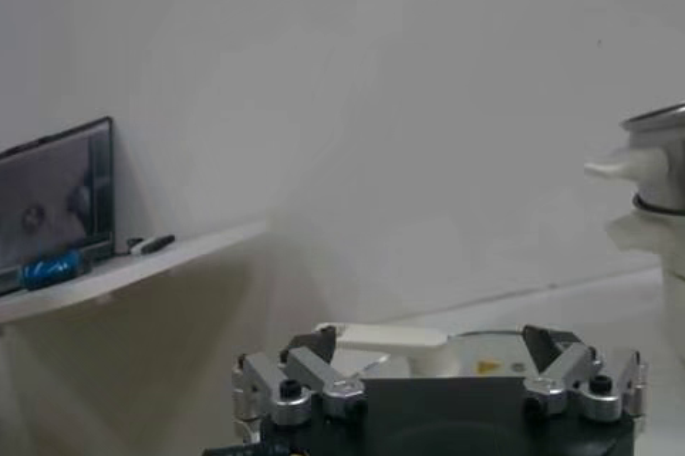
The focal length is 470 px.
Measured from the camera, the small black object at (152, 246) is 622 mm away.
